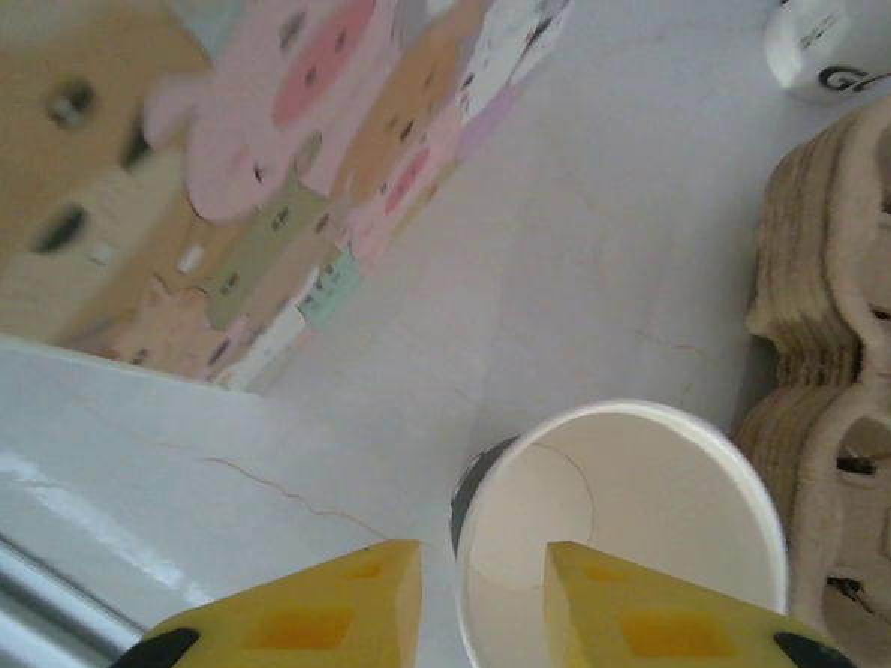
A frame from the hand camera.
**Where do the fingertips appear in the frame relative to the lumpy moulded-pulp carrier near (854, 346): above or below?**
Below

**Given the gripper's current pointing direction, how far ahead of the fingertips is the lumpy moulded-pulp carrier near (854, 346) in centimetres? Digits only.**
11.7

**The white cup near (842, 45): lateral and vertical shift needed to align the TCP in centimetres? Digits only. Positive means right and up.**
(16.2, 8.1)

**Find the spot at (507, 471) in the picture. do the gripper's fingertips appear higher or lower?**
Lower

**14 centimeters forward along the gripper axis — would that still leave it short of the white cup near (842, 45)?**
Yes

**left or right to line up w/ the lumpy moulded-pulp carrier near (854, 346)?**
right

